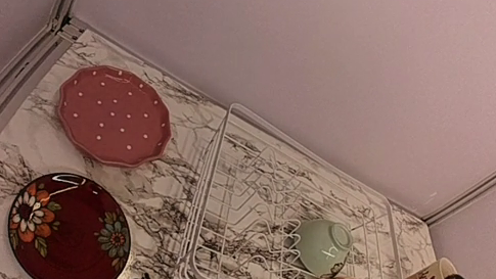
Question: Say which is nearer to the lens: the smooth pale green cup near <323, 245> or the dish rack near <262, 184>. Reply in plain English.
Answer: Of the smooth pale green cup near <323, 245> and the dish rack near <262, 184>, the lower depth value goes to the smooth pale green cup.

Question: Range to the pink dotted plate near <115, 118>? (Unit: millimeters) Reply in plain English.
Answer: The pink dotted plate near <115, 118> lies at roughly 502 millimeters from the camera.

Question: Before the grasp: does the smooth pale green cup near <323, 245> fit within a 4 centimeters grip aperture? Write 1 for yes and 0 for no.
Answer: 0

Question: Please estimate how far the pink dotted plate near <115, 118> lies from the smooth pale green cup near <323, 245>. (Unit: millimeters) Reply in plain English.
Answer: A string stretched from the pink dotted plate near <115, 118> to the smooth pale green cup near <323, 245> would measure 407 millimeters.

